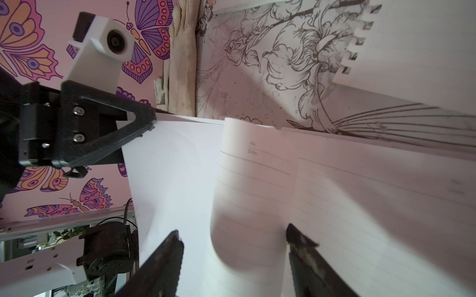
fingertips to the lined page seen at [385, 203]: 100 millimeters
